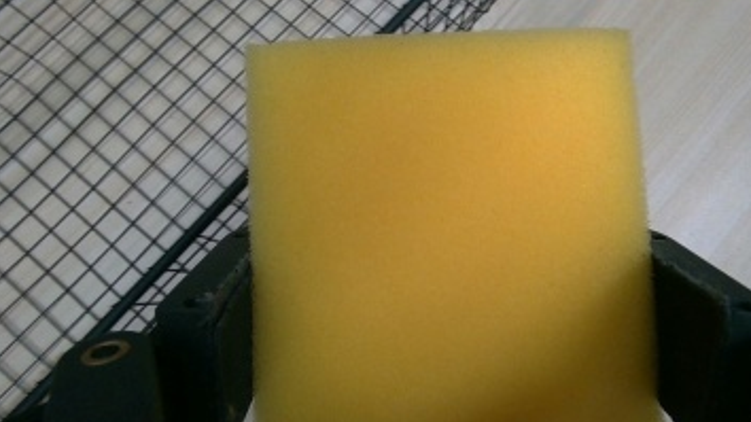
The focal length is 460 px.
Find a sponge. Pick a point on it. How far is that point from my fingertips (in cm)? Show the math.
Where the fingertips would meet: pixel (440, 249), depth ≈ 11.4 cm
Sponge: pixel (444, 251), depth ≈ 6.9 cm
Forward = object depth - fingertip depth = 6.9 - 11.4 = -4.5 cm
Right of the fingertips ≈ -0.3 cm
Down from the fingertips ≈ -0.3 cm
Total distance = sqrt(forward^2 + right^2 + down^2) = sqrt((-4.5)^2 + (-0.3)^2 + (-0.3)^2) = 4.5 cm
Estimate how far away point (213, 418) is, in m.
0.07
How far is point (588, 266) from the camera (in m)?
0.07
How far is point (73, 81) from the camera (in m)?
0.22
